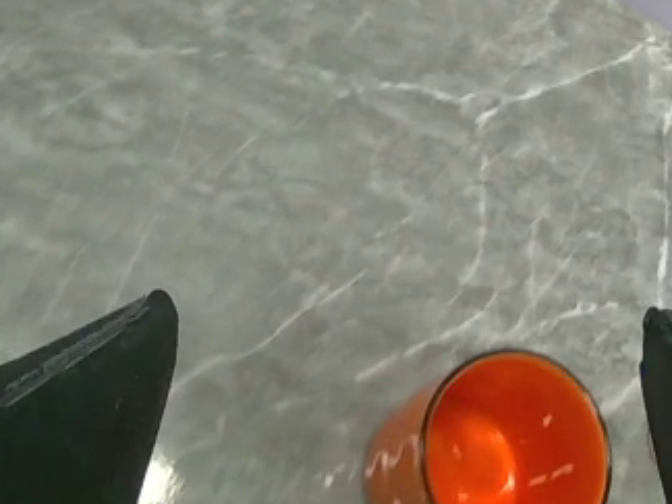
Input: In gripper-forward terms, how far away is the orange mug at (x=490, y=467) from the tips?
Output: 8.0 centimeters.
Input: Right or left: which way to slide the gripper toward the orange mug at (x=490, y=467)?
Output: Right.
